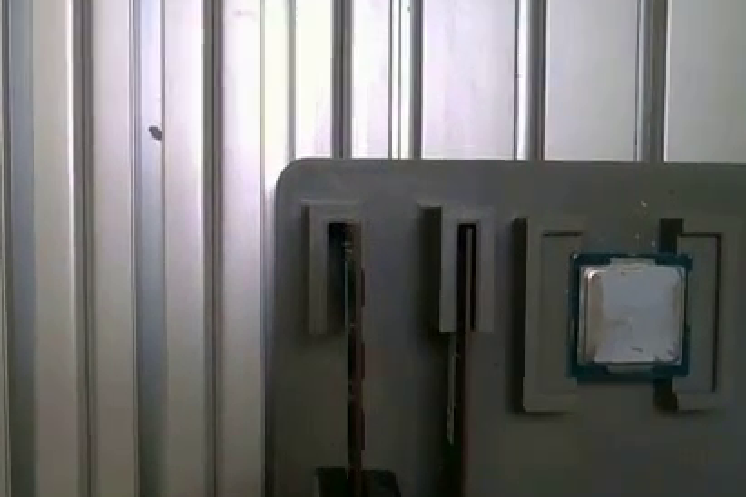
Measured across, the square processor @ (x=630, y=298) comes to 34 mm.
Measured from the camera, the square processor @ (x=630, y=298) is 207 mm away.
